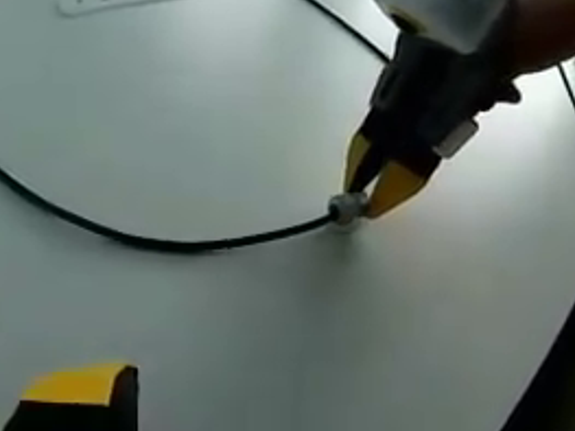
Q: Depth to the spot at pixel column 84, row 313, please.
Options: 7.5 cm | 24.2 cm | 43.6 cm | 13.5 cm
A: 24.2 cm
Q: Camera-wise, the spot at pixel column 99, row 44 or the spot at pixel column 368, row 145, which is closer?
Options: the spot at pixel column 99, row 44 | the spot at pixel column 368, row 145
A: the spot at pixel column 368, row 145
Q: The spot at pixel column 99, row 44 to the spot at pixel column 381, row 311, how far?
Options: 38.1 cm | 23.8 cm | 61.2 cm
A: 38.1 cm
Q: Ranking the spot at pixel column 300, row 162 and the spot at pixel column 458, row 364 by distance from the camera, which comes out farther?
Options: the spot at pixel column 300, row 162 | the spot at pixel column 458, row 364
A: the spot at pixel column 300, row 162
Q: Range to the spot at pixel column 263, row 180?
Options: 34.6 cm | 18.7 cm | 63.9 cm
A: 34.6 cm
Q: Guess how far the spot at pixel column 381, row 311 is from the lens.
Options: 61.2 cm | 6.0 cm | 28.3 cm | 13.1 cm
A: 28.3 cm
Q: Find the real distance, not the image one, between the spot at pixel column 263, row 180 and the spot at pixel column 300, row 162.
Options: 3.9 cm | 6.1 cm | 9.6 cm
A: 3.9 cm
